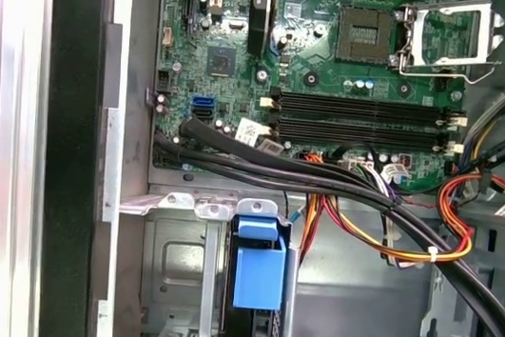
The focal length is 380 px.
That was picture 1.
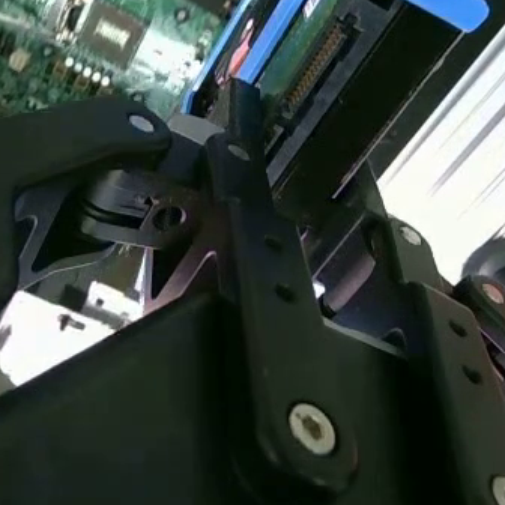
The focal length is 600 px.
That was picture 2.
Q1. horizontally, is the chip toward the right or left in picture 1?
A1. right

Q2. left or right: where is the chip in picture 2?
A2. left

